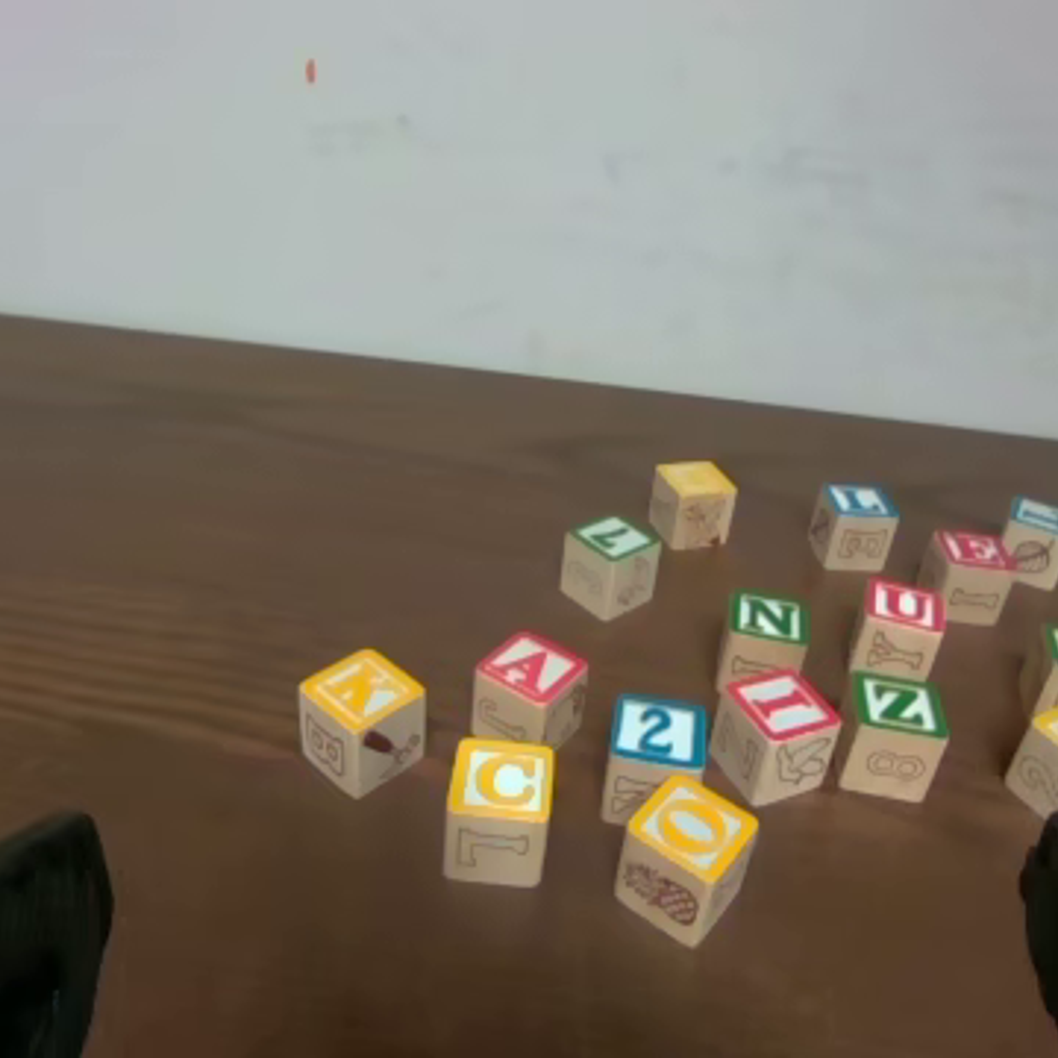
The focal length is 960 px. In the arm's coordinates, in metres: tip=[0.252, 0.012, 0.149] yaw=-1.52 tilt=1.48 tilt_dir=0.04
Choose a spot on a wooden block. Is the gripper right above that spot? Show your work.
Wooden block: at (504, 768)
Spot straight below the gripper: below the image
Offset right in the image ≈ -0.002 m
Offset up in the image ≈ 0.143 m
Image right, in the arm's axes = (cos(yaw), sin(yaw)) = (cos(-1.52), sin(-1.52)) = (0.051, -0.999)
Image up, in the arm's axes = (-sin(yaw), cos(yaw)) = (0.999, 0.051)
Move = offset right · image right + offset up · image up = -0.002 · (0.051, -0.999) + 0.143 · (0.999, 0.051) = (0.143, 0.009) m
Goal = tip + move = (0.252, 0.012) + (0.143, 0.009) = (0.395, 0.021) m
Length of the move = √(0.143² + 0.009²) = 0.143 m
Lined up (within 0.02 m)? 0.143 ≥ 0.02, so no
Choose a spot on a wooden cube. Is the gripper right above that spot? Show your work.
Wooden cube: at (777, 721)
Spot straight below the gripper: below the image
Offset right in the image ≈ 0.087 m
Offset up in the image ≈ 0.172 m
Image right, in the arm's axes = (cos(yaw), sin(yaw)) = (cos(-1.52), sin(-1.52)) = (0.051, -0.999)
Image up, in the arm's axes = (-sin(yaw), cos(yaw)) = (0.999, 0.051)
Move = offset right · image right + offset up · image up = 0.087 · (0.051, -0.999) + 0.172 · (0.999, 0.051) = (0.176, -0.078) m
Goal = tip + move = (0.252, 0.012) + (0.176, -0.078) = (0.428, -0.066) m
Length of the move = √(0.176² + (-0.078)²) = 0.193 m
Lined up (within 0.02 m)? 0.193 ≥ 0.02, so no
